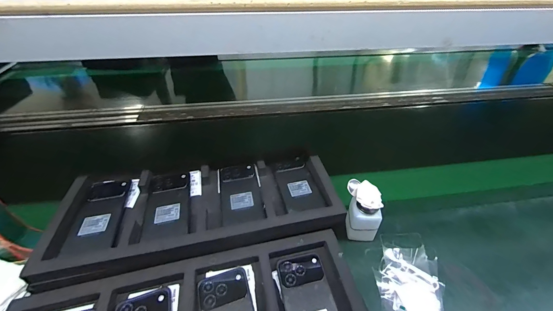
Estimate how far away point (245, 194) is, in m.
0.496
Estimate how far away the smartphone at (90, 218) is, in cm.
45.1
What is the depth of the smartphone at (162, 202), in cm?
47.2
